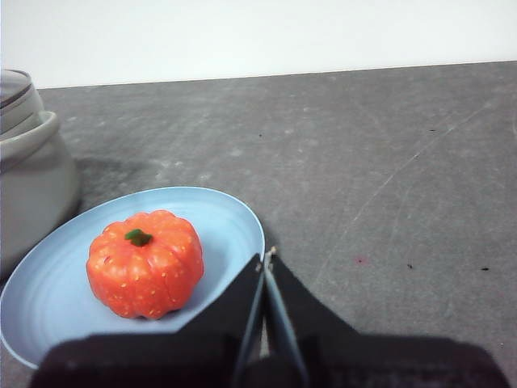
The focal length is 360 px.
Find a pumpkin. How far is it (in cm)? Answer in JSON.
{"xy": [145, 263], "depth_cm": 24.0}
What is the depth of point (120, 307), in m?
0.247
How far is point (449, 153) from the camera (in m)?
0.410
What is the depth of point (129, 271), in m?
0.238
